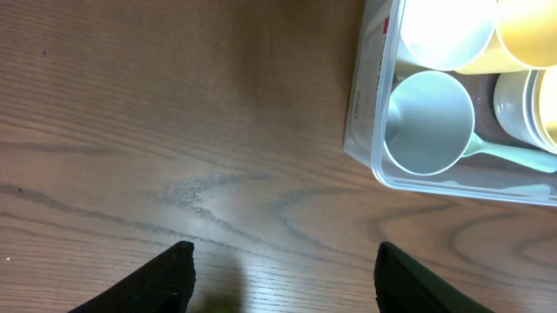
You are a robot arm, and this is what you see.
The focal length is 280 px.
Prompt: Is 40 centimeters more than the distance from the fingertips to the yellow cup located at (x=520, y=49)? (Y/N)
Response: Y

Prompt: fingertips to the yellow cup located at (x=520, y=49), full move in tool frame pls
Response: right 19.4 centimeters, then up 5.1 centimeters, then forward 17.1 centimeters

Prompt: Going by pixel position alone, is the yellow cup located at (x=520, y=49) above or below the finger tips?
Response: above

